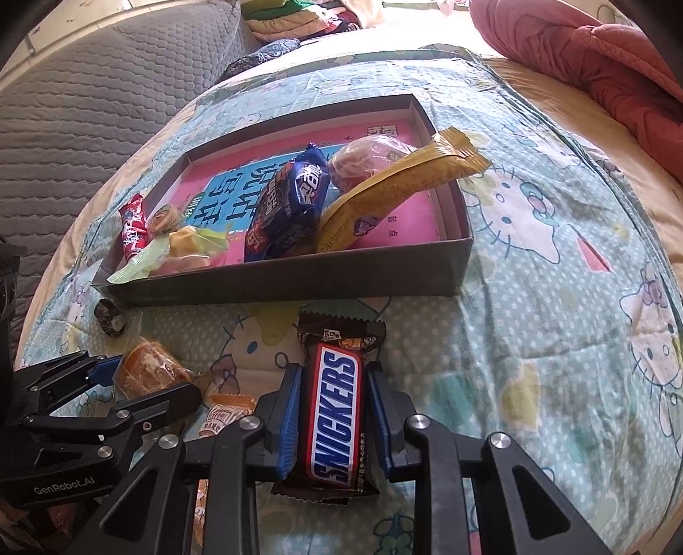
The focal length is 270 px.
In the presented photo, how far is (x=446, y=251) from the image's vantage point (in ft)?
0.366

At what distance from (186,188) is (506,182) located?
341 mm

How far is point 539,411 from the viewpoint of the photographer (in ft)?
0.276

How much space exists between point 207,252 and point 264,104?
402 millimetres

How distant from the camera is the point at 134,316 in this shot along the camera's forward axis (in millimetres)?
181

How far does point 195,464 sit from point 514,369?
0.418 ft

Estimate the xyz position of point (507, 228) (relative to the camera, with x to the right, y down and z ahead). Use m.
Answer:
(0.106, -0.033, 0.149)

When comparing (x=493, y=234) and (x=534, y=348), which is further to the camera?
(x=493, y=234)

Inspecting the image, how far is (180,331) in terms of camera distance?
158 mm

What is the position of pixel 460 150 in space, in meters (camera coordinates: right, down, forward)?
(0.062, -0.068, 0.123)

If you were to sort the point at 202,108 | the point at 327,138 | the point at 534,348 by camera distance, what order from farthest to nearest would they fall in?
1. the point at 202,108
2. the point at 327,138
3. the point at 534,348

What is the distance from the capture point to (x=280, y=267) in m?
0.129

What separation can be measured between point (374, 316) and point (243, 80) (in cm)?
77.2

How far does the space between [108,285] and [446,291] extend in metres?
0.250

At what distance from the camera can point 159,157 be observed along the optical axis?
424 mm

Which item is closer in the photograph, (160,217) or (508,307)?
(508,307)

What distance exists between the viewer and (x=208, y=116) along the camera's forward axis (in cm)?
49.2

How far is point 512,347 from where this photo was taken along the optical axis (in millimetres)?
104

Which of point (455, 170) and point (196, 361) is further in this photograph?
point (196, 361)

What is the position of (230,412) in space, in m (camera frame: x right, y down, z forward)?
(-0.056, 0.067, 0.116)

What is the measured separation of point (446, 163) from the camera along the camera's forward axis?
0.119 metres

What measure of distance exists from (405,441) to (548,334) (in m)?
0.091

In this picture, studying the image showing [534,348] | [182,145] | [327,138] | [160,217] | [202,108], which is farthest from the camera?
[202,108]
